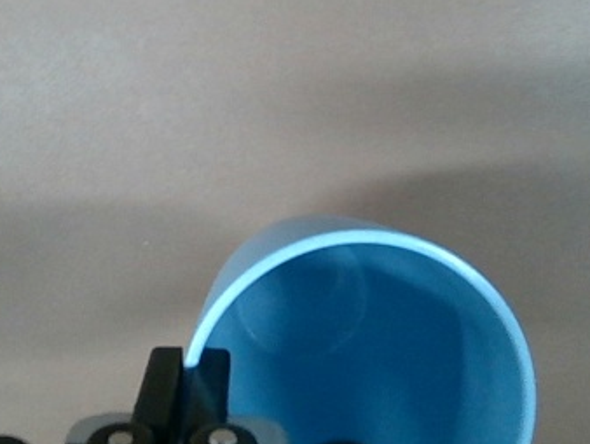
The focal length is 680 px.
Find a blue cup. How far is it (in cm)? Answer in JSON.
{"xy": [362, 334], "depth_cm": 23.6}
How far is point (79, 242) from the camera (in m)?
0.342
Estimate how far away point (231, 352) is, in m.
0.226
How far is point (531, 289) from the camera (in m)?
0.330
